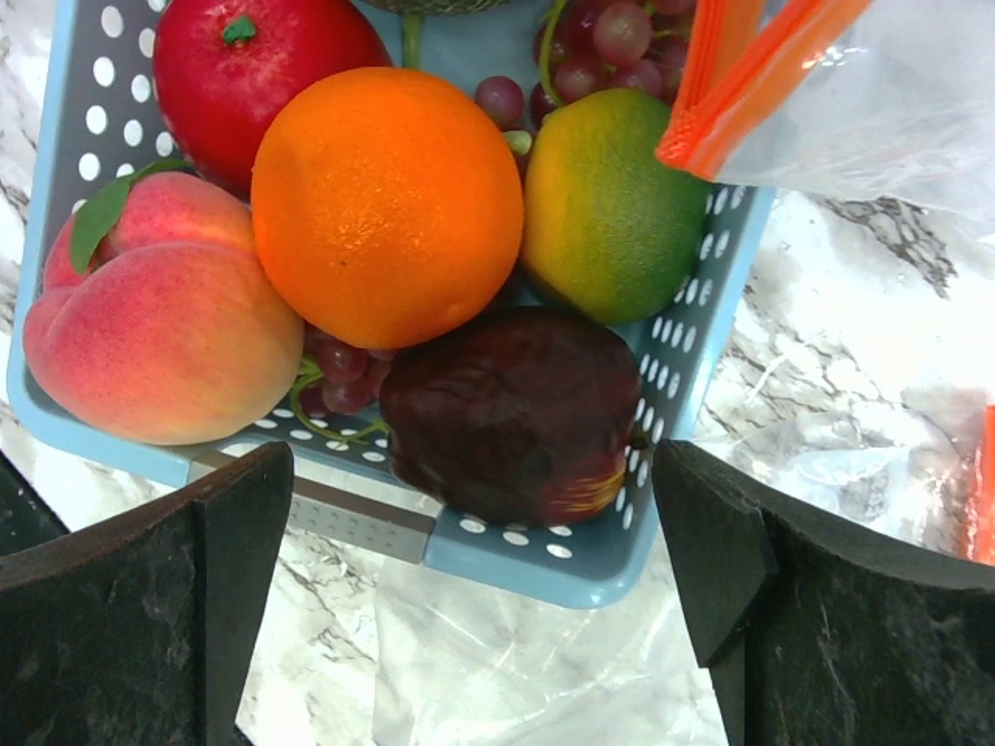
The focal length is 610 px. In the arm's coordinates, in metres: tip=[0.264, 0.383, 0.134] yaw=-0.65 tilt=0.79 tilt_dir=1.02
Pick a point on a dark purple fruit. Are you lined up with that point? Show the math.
Dark purple fruit: at (509, 412)
Going straight down, the gripper lands at: (486, 427)
Error right in the image: about 0.007 m
Error up in the image: about 0.004 m
Image right, in the arm's axes = (cos(yaw), sin(yaw)) = (cos(-0.65), sin(-0.65)) = (0.796, -0.605)
Image up, in the arm's axes = (-sin(yaw), cos(yaw)) = (0.605, 0.796)
Move = error right * image right + error up * image up = 0.007 * (0.796, -0.605) + 0.004 * (0.605, 0.796) = (0.008, -0.001) m
Goal = tip + move = (0.264, 0.383) + (0.008, -0.001) = (0.272, 0.382) m
Length of the move = sqrt(0.008^2 + (-0.001)^2) = 0.008 m
Lined up (within 0.02 m)? 0.008 < 0.02, so yes
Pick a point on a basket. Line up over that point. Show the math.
Basket: at (101, 120)
Going straight down, the gripper lands at: (486, 427)
Error right in the image: about -0.124 m
Error up in the image: about 0.095 m
Image right, in the arm's axes = (cos(yaw), sin(yaw)) = (cos(-0.65), sin(-0.65)) = (0.796, -0.605)
Image up, in the arm's axes = (-sin(yaw), cos(yaw)) = (0.605, 0.796)
Move = error right * image right + error up * image up = -0.124 * (0.796, -0.605) + 0.095 * (0.605, 0.796) = (-0.041, 0.151) m
Goal = tip + move = (0.264, 0.383) + (-0.041, 0.151) = (0.223, 0.534) m
Length of the move = sqrt((-0.041)^2 + 0.151^2) = 0.156 m
Lined up already (within 0.02 m)? 0.156 >= 0.02, so no
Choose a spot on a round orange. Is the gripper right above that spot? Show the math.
Round orange: at (389, 213)
Going straight down, the gripper lands at: (486, 427)
Error right in the image: about -0.020 m
Error up in the image: about 0.058 m
Image right, in the arm's axes = (cos(yaw), sin(yaw)) = (cos(-0.65), sin(-0.65)) = (0.796, -0.605)
Image up, in the arm's axes = (-sin(yaw), cos(yaw)) = (0.605, 0.796)
Move = error right * image right + error up * image up = -0.020 * (0.796, -0.605) + 0.058 * (0.605, 0.796) = (0.019, 0.058) m
Goal = tip + move = (0.264, 0.383) + (0.019, 0.058) = (0.283, 0.441) m
Length of the move = sqrt(0.019^2 + 0.058^2) = 0.061 m
Lined up (within 0.02 m)? 0.061 >= 0.02, so no
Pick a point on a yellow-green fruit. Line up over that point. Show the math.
Yellow-green fruit: at (613, 218)
Going straight down, the gripper lands at: (486, 427)
Error right in the image: about 0.037 m
Error up in the image: about 0.061 m
Image right, in the arm's axes = (cos(yaw), sin(yaw)) = (cos(-0.65), sin(-0.65)) = (0.796, -0.605)
Image up, in the arm's axes = (-sin(yaw), cos(yaw)) = (0.605, 0.796)
Move = error right * image right + error up * image up = 0.037 * (0.796, -0.605) + 0.061 * (0.605, 0.796) = (0.066, 0.026) m
Goal = tip + move = (0.264, 0.383) + (0.066, 0.026) = (0.330, 0.409) m
Length of the move = sqrt(0.066^2 + 0.026^2) = 0.071 m
Lined up already (within 0.02 m)? 0.071 >= 0.02, so no
